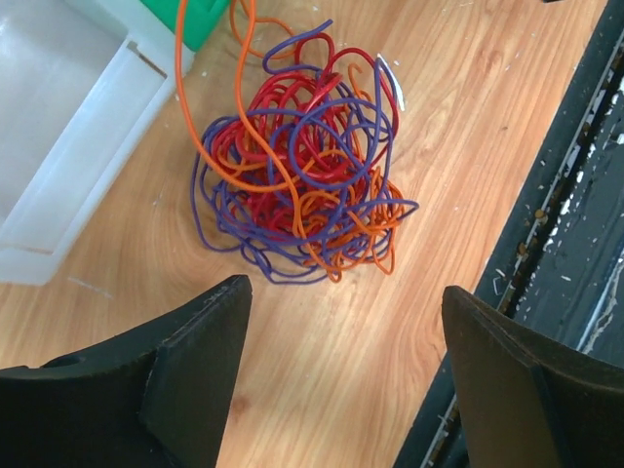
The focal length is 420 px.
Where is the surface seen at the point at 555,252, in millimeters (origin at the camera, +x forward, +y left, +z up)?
(280, -170, -13)

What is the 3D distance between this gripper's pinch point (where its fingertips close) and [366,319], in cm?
11.6

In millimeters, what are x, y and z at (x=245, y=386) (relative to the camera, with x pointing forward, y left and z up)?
(248, 38, -89)

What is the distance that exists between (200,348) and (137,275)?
140mm

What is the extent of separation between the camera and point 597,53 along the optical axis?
0.27 m

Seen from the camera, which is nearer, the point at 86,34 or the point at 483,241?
the point at 86,34

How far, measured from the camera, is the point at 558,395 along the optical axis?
0.06m

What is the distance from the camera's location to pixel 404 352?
10.48 inches

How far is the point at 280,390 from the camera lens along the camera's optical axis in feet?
0.83

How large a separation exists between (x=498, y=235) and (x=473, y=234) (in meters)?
0.02

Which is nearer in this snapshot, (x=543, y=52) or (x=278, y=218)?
(x=278, y=218)

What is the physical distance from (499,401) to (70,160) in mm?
174

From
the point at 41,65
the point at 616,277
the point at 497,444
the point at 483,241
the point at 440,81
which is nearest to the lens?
the point at 497,444

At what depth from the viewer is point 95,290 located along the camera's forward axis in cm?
22.4

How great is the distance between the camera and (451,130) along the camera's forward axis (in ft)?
0.82

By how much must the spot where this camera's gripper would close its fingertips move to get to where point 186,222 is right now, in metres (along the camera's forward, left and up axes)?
(0.079, 0.078, 0.026)

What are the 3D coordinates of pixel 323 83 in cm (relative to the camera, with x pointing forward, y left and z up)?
(21.2, -0.6, 7.5)

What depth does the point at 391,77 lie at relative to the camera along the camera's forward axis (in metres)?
0.24

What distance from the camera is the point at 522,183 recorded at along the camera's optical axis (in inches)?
10.48

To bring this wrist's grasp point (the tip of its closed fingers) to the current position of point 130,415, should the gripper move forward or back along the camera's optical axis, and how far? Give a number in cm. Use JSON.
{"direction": "back", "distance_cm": 7.7}

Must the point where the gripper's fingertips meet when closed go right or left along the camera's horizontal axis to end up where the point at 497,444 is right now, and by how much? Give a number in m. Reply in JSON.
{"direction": "right", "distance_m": 0.029}

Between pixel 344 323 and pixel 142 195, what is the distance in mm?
133

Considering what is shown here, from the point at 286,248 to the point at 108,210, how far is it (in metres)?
0.09

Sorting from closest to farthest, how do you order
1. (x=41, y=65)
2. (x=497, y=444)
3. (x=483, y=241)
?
(x=497, y=444), (x=41, y=65), (x=483, y=241)

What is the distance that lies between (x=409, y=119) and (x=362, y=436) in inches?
7.94

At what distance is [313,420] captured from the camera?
0.26m
